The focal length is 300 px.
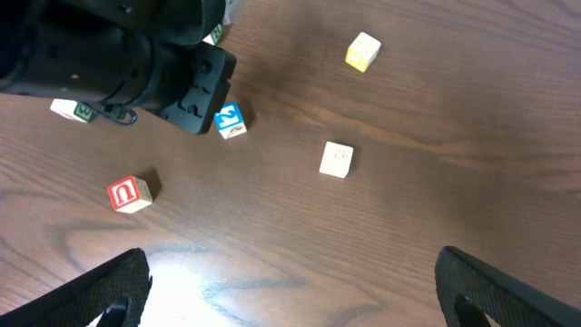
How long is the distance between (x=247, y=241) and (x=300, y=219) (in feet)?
0.21

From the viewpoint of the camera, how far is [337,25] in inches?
16.01

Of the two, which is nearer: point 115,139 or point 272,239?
point 272,239

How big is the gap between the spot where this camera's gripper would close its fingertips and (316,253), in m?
0.24

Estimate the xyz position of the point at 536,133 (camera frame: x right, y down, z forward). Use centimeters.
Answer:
(30.3, -3.4, 35.5)

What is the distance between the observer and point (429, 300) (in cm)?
31.0

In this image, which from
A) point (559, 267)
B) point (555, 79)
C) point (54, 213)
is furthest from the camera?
point (555, 79)

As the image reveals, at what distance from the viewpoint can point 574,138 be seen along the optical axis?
352 millimetres

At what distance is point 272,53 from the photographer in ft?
1.31

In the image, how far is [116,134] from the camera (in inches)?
14.70

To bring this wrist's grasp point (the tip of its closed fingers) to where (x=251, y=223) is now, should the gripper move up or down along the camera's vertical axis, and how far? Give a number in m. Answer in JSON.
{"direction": "down", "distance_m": 0.036}

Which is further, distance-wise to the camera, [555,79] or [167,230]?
[555,79]

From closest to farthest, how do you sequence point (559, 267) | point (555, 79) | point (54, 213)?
point (559, 267)
point (54, 213)
point (555, 79)

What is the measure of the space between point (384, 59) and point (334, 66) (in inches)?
2.65

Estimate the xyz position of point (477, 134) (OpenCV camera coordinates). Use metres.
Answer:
(0.233, -0.033, 0.357)

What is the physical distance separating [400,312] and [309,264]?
10.7 centimetres

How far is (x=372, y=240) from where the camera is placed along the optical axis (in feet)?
1.08

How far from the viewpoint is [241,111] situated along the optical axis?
14.82 inches

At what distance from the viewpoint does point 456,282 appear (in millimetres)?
80

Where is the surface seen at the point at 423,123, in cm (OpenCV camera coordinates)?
(16.8, -4.7, 36.4)

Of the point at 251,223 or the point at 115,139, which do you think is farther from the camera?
the point at 115,139

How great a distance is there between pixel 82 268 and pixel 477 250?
44.3 centimetres

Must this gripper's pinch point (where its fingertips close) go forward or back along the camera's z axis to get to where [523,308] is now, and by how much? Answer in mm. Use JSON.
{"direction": "back", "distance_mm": 35}

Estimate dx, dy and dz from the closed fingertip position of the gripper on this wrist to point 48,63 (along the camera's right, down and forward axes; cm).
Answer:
(-10.7, -7.9, 3.6)

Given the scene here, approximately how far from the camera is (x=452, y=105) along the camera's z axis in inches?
14.53

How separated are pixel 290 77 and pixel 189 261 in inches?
10.06

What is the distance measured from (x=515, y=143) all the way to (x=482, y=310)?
369 mm
